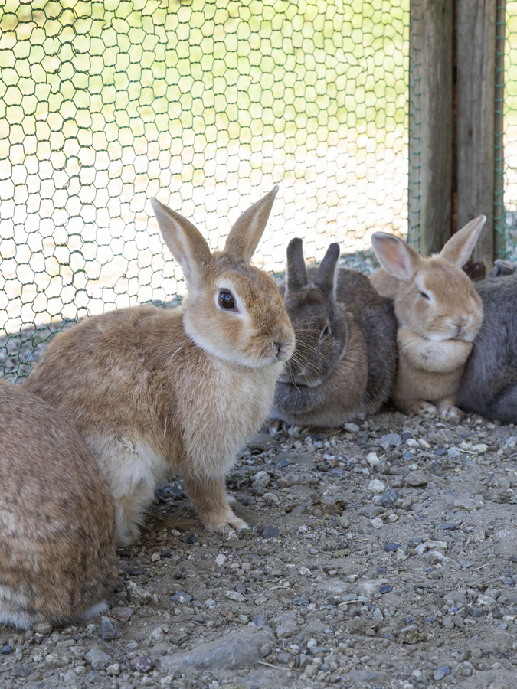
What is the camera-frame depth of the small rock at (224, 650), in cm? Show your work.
Edges: (159, 669), (271, 633)
True span across the view ~ 38.0 cm
Span in pixels = sqrt((271 - 159)**2 + (669 - 633)**2) = 118 px
Focal length ~ 910 px
Distance from the camera = focal length * true span / span in pixels = 910 * 38.0 / 118 = 293.1 cm
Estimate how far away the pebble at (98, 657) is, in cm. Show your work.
Edges: (89, 649), (106, 667)
True span across the view ~ 8.0 cm
Span in pixels = sqrt((106 - 89)**2 + (667 - 649)**2) = 25 px
Distance from the camera = focal length * true span / span in pixels = 910 * 8.0 / 25 = 291.2 cm
